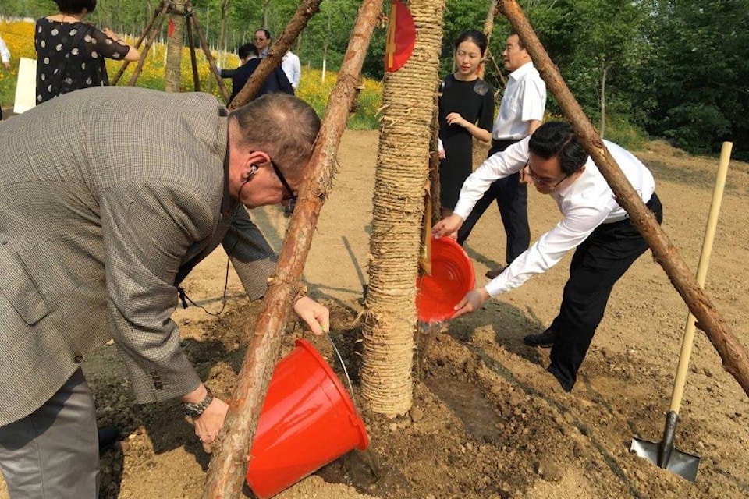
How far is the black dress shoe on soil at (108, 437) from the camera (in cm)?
243.4
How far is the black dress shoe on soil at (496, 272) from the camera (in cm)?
421.9
